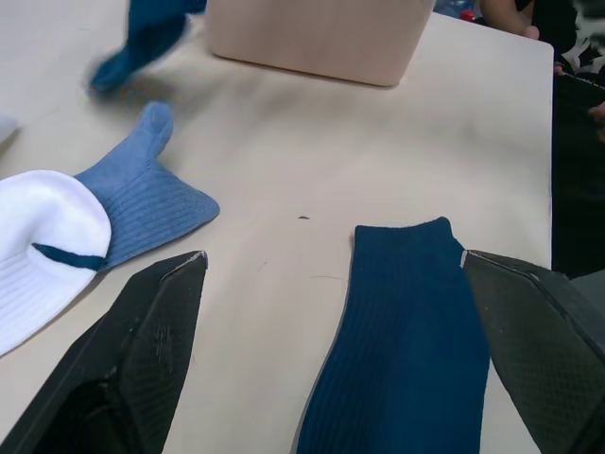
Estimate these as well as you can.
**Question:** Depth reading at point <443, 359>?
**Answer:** 18 cm

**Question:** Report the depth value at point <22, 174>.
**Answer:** 20 cm

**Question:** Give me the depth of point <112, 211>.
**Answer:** 20 cm

